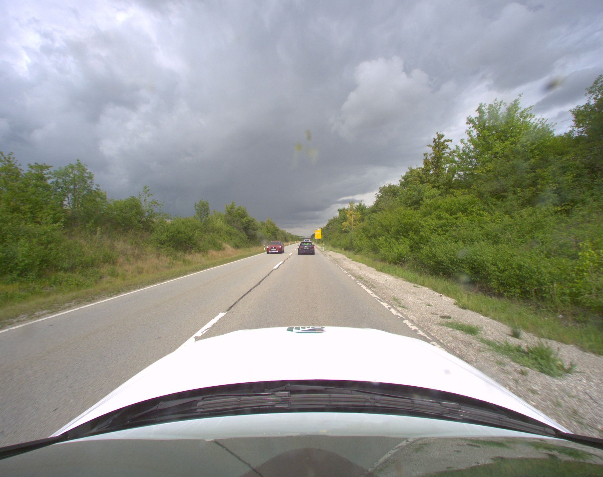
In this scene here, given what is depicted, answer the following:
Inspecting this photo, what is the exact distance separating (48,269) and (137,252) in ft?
20.1

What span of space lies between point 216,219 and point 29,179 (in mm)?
23877

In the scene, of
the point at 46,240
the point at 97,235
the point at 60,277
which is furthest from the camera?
the point at 97,235

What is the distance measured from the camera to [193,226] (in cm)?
2234

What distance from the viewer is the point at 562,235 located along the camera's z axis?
6.09 m

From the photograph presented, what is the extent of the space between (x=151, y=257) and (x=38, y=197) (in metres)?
5.85

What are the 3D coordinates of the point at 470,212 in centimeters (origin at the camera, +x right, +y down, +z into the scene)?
(751, -113, 1029)

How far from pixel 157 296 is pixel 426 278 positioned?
30.3 ft

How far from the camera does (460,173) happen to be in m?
12.0

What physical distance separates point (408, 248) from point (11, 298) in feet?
51.1

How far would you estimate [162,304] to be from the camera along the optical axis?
5711mm

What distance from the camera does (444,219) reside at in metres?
10.4

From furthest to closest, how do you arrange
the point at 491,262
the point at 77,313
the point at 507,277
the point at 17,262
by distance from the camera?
the point at 17,262 > the point at 491,262 > the point at 507,277 > the point at 77,313

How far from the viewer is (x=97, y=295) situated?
6730mm

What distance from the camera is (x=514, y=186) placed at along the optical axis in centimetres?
929

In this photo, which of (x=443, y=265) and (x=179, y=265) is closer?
(x=443, y=265)

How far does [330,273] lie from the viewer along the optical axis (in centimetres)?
1027

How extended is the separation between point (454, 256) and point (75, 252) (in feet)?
53.1

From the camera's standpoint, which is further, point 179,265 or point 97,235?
point 179,265

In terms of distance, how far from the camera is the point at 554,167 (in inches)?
311

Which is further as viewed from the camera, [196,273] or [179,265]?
[179,265]

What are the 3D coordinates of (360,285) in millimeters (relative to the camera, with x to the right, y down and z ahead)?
(1910, 1493, 7540)

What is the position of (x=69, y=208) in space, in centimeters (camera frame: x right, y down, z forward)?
(-1432, -180, 1443)
